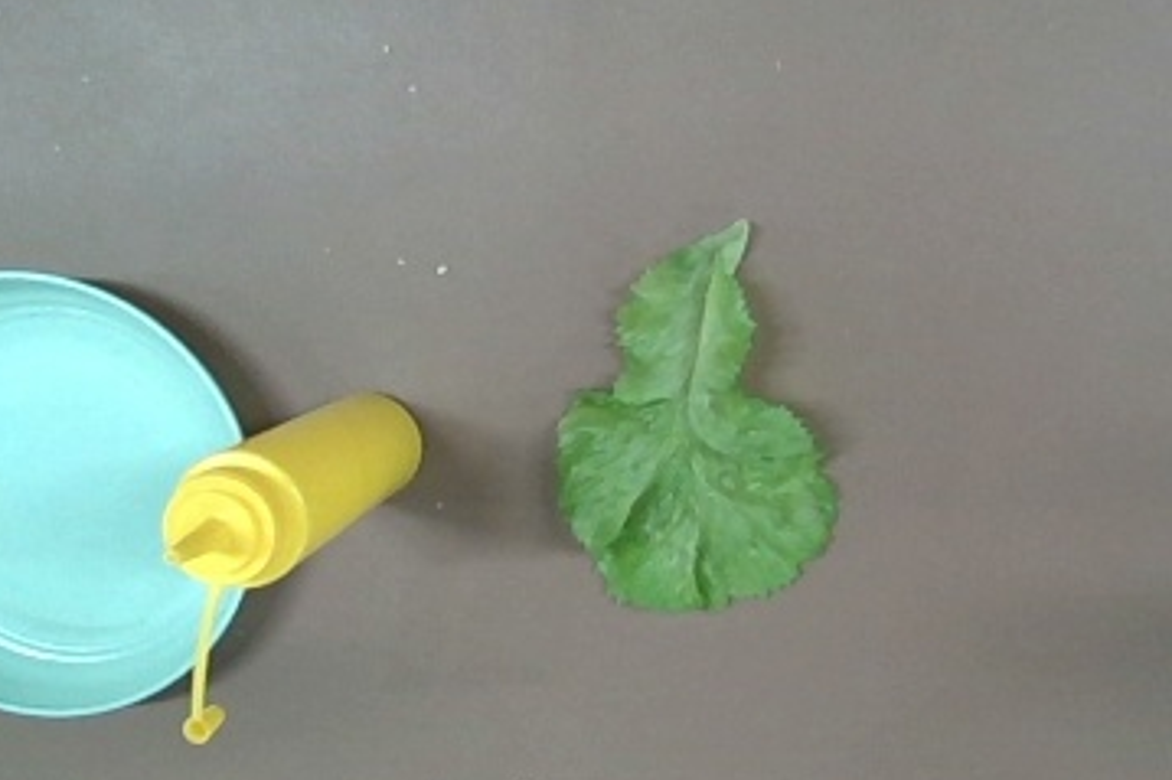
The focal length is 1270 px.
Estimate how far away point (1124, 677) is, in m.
0.561
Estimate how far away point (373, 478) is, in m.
0.488
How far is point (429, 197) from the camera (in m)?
0.541
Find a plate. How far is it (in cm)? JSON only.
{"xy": [11, 429], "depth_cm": 56.1}
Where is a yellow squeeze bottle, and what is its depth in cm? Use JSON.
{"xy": [256, 507], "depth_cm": 41.0}
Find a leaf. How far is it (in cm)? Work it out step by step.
Pixel: (700, 494)
Opposite edges: (630, 292), (732, 602)
Apparent size = √((732 − 630)² + (602 − 292)²) = 326 px
Actual size ≈ 14.4 cm
Distance from the camera = focal length × actual size ÷ apparent size = 1270 × 14.4 ÷ 326 = 56.1 cm
